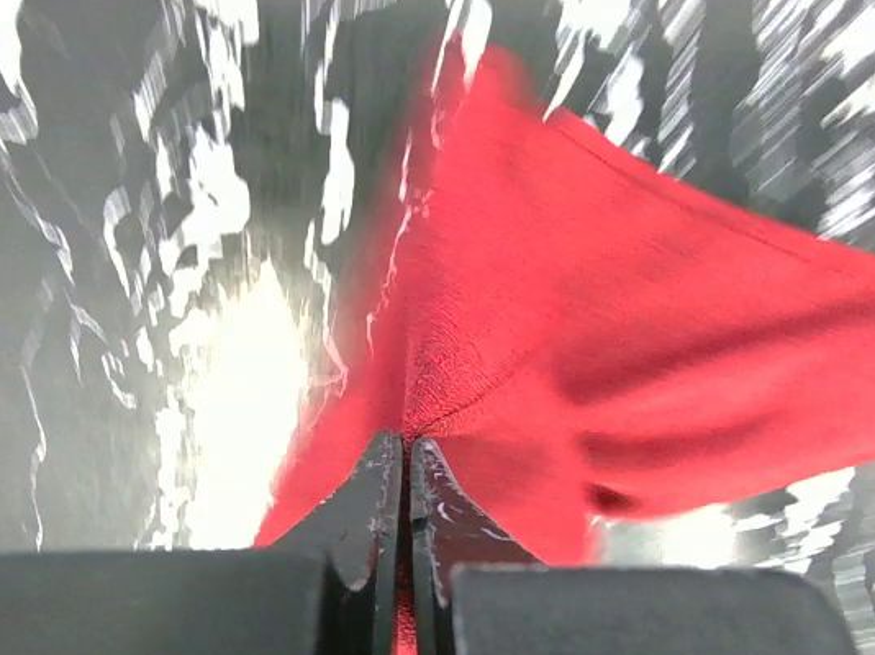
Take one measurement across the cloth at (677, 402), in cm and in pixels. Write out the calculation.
Actual size ≈ 25.7 cm
Edges: (355, 288), (852, 464)
Size in the image = sqrt((852 - 355)^2 + (464 - 288)^2) = 527 px
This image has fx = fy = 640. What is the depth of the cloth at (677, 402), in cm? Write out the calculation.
Depth = focal length * actual size / size in the image = 640 * 25.7 / 527 = 31.2 cm
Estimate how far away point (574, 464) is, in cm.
30.0
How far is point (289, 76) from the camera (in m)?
0.280
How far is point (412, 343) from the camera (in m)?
0.294
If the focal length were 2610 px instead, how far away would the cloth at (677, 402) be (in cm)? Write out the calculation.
Depth = focal length * actual size / size in the image = 2610 * 25.7 / 527 = 127.3 cm
